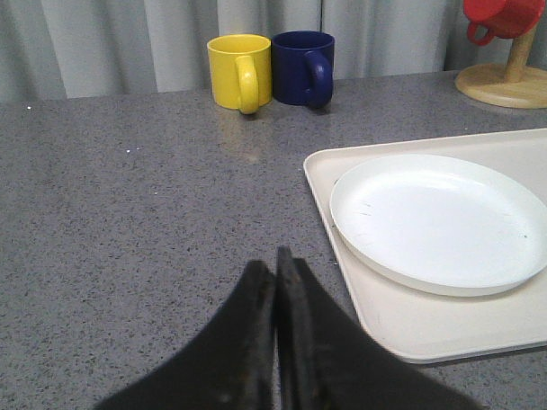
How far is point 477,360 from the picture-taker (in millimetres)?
291

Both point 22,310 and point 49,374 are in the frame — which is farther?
point 22,310

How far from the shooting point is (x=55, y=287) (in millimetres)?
356

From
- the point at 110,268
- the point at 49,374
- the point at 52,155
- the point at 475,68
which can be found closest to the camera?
the point at 49,374

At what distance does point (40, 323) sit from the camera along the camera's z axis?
1.076 feet

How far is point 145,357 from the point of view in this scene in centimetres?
30.1

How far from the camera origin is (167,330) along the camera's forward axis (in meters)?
0.318

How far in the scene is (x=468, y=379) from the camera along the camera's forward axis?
11.04 inches

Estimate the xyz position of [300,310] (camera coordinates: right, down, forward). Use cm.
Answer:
(0.5, 2.2, 9.1)

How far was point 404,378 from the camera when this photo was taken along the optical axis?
6.6 cm

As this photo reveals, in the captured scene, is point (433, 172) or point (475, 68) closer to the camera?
point (433, 172)

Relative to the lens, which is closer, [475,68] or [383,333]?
[383,333]

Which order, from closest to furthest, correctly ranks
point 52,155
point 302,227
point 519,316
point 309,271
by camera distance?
1. point 309,271
2. point 519,316
3. point 302,227
4. point 52,155

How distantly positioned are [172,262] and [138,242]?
0.144 ft

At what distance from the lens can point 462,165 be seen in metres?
0.452

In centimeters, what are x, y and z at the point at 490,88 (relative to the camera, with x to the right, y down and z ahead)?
(30.5, -16.3, 61.7)

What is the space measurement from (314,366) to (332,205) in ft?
1.117

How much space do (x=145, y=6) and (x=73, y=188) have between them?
0.969ft

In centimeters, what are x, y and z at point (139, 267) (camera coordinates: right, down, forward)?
(-11.1, 5.2, 36.9)

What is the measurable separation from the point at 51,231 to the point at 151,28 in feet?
1.148

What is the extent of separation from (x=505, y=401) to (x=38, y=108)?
0.663 m

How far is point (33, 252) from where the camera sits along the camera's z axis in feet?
1.281

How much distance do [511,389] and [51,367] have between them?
0.959ft
